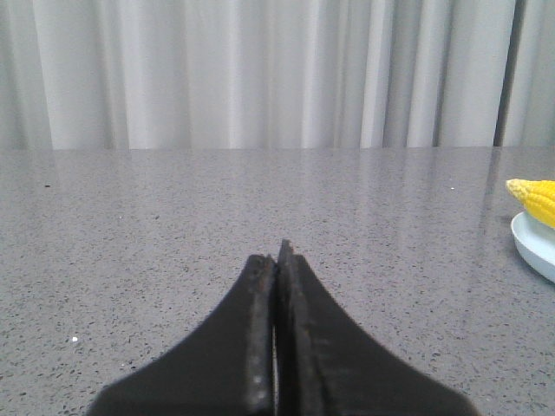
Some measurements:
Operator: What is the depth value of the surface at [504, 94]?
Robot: 77 cm
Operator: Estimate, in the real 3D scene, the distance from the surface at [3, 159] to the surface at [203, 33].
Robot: 38 cm
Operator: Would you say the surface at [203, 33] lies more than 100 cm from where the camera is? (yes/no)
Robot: no
